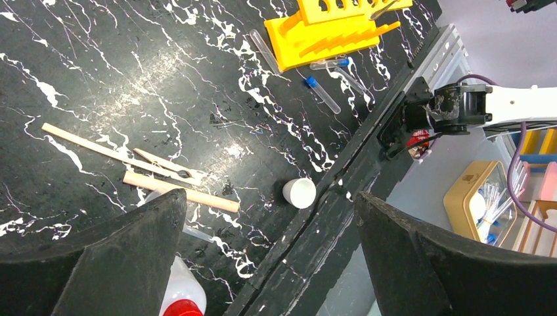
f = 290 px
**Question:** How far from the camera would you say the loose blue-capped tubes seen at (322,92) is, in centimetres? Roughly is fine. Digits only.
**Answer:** 49

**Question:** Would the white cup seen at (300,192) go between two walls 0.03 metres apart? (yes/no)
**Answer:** No

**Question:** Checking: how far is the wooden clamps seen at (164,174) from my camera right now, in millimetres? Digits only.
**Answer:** 349

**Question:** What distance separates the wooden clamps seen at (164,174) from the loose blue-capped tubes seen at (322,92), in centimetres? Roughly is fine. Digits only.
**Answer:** 29

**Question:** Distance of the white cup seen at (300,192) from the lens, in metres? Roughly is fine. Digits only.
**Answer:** 0.42

